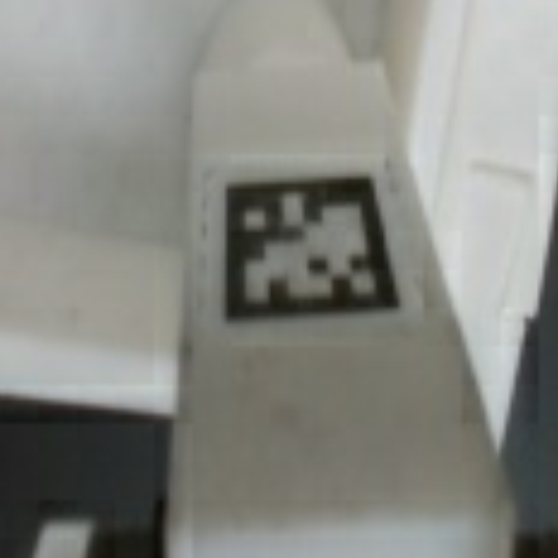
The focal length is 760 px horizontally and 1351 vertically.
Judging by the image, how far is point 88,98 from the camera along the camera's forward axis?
149mm

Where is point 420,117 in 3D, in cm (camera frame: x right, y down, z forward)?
(2.4, -1.6, 12.9)

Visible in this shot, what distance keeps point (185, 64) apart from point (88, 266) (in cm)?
2.9

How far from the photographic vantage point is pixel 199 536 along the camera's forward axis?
0.209ft

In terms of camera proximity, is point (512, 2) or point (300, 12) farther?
point (300, 12)

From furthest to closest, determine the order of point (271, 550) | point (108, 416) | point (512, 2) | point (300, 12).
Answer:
1. point (108, 416)
2. point (300, 12)
3. point (512, 2)
4. point (271, 550)

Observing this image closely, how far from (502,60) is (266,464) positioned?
7.7 cm

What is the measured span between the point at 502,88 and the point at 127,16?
2.76 inches

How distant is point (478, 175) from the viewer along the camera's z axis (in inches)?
5.21

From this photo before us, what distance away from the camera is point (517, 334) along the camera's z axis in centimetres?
14.2

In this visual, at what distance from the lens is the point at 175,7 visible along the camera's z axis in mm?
146

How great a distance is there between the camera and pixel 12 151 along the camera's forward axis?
0.150m

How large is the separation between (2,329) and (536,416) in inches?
4.80

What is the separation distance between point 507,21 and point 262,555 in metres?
0.081

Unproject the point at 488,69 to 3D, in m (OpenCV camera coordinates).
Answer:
(0.035, -0.020, 0.127)

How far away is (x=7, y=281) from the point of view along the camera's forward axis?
0.460 ft

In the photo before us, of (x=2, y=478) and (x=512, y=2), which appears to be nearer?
(x=512, y=2)

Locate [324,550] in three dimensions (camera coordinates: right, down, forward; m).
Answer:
(0.004, 0.013, 0.065)

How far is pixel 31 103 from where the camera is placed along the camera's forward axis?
148 mm

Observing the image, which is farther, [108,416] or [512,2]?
[108,416]

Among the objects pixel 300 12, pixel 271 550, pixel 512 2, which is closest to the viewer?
pixel 271 550

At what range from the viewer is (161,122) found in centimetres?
15.2

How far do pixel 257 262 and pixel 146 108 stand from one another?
2.82 inches
